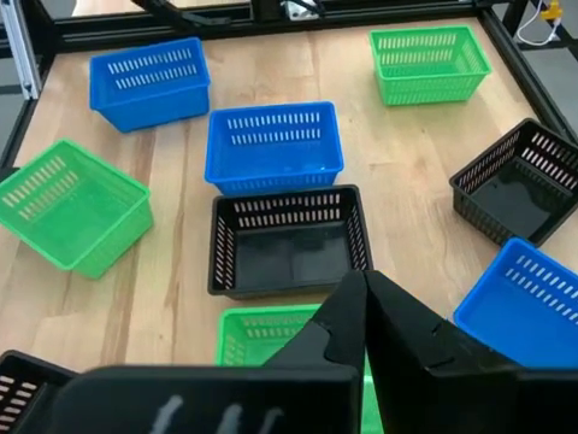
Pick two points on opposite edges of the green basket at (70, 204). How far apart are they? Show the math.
Actual size ≈ 12.8 cm
Edges: (37, 250), (104, 161)
Size in the image = sqrt((104 - 37)^2 + (250 - 161)^2) = 111 px
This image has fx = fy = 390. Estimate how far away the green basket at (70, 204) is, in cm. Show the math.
Depth = focal length * actual size / size in the image = 390 * 12.8 / 111 = 45.0 cm
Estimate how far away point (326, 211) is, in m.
0.431
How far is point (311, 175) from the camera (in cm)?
41.6
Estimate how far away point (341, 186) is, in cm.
40.8
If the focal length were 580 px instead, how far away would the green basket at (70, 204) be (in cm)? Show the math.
Depth = focal length * actual size / size in the image = 580 * 12.8 / 111 = 66.9 cm
